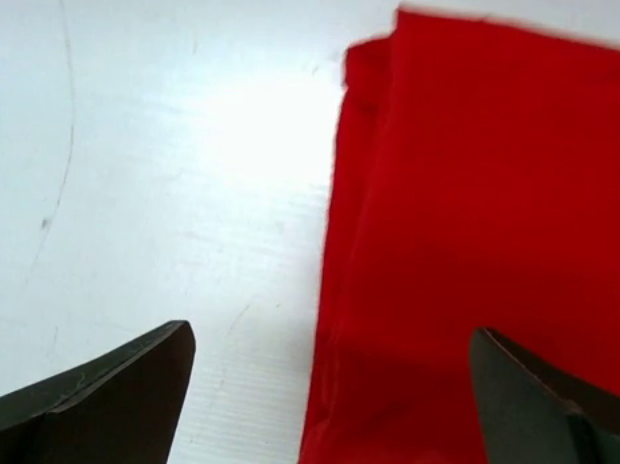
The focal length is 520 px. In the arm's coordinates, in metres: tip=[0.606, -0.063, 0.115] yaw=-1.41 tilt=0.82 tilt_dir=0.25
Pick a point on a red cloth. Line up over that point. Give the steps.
Red cloth: at (568, 196)
Where the gripper would land: (355, 305)
Offset right in the picture ≈ 0.090 m
Offset up in the picture ≈ 0.047 m
Picture right, in the arm's axes = (cos(yaw), sin(yaw)) = (cos(-1.41), sin(-1.41)) = (0.160, -0.987)
Picture up, in the arm's axes = (-sin(yaw), cos(yaw)) = (0.987, 0.160)
Move = offset right × picture right + offset up × picture up = 0.090 × (0.160, -0.987) + 0.047 × (0.987, 0.160) = (0.061, -0.081) m
New position = tip + move = (0.606, -0.063) + (0.061, -0.081) = (0.667, -0.144) m
Length of the move = √(0.061² + (-0.081)²) = 0.101 m
Lined up already (within 0.02 m)? 0.101 ≥ 0.02, so no
